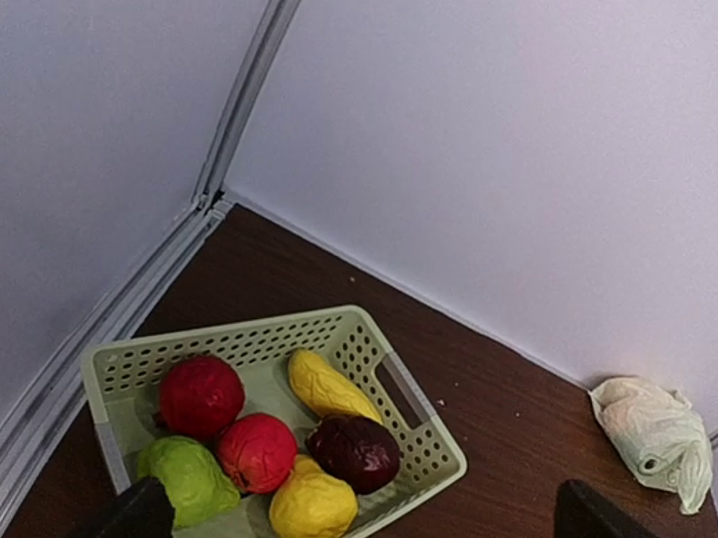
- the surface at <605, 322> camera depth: 28 inches
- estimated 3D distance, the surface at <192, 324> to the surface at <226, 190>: 11 inches
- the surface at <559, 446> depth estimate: 24 inches
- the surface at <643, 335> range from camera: 28 inches
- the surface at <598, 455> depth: 25 inches
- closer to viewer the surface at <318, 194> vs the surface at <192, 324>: the surface at <192, 324>
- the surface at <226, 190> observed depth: 27 inches
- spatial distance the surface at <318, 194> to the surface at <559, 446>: 20 inches
